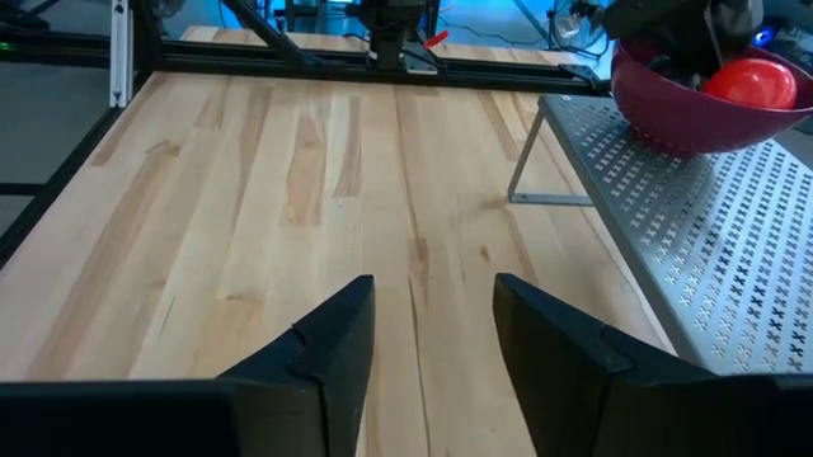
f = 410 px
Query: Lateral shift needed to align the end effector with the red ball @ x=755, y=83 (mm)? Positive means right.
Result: +237
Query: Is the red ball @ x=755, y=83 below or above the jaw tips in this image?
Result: above
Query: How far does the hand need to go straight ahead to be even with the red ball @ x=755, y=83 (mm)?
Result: 210
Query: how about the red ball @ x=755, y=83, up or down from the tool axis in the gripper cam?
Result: up
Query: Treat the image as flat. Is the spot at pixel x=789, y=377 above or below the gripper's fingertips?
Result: below
